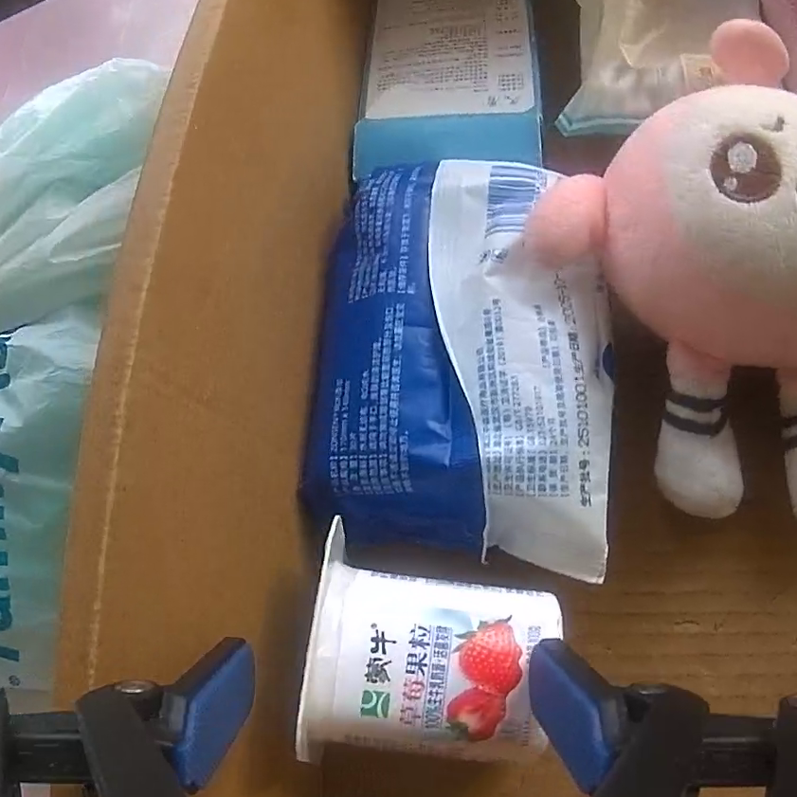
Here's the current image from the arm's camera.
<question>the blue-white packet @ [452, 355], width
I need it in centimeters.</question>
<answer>8.5 centimeters</answer>
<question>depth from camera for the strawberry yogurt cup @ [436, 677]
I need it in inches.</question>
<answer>5.3 inches</answer>
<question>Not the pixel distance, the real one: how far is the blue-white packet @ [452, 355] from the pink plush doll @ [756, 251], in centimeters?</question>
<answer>8.6 centimeters</answer>
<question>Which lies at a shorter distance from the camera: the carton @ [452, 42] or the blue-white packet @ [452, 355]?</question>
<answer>the blue-white packet</answer>
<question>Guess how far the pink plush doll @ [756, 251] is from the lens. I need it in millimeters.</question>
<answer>153 millimeters</answer>
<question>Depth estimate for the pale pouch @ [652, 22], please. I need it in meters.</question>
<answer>0.208 meters</answer>
